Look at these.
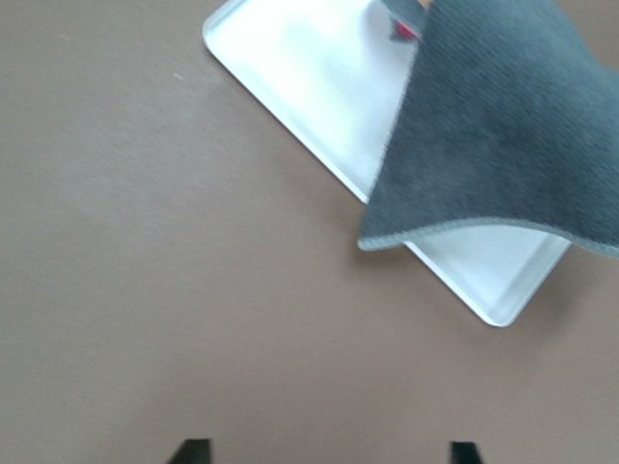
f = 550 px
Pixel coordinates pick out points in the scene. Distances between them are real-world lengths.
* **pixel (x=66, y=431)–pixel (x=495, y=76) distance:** 25 cm
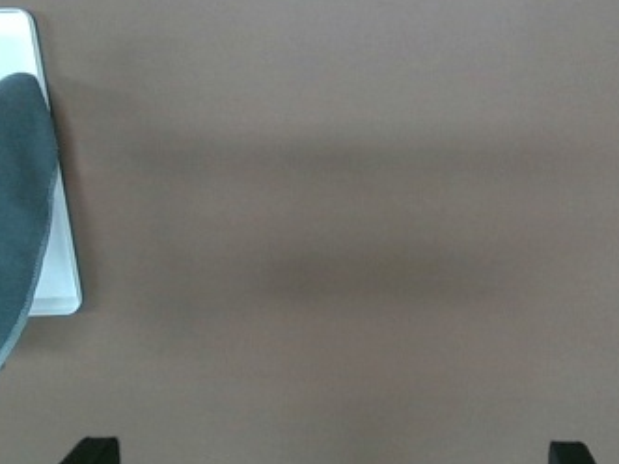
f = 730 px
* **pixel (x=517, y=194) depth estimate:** 55 cm
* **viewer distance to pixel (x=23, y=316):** 51 cm
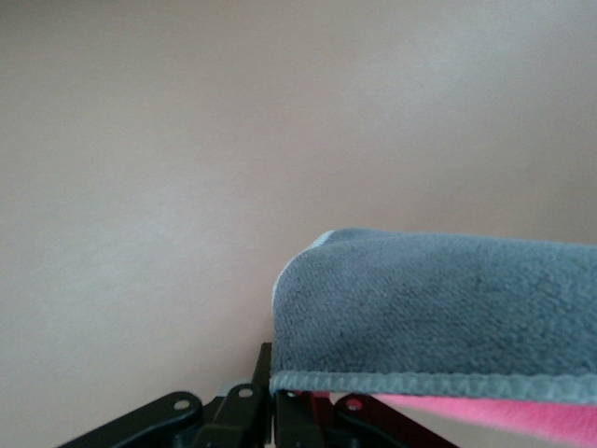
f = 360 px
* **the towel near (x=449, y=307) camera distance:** 11 cm
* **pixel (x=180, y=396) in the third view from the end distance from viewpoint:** 28 cm
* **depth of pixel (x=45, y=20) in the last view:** 34 cm
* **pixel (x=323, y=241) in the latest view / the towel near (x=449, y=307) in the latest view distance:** 8 cm
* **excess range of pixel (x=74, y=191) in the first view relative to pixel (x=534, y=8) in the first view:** 9 cm
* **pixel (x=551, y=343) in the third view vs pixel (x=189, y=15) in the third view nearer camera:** pixel (x=551, y=343) in the third view
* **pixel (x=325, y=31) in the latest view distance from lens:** 42 cm
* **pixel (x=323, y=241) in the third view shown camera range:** 19 cm
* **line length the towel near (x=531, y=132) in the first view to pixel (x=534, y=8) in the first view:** 4 cm
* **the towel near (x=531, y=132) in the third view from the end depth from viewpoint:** 20 cm
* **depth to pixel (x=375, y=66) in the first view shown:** 32 cm
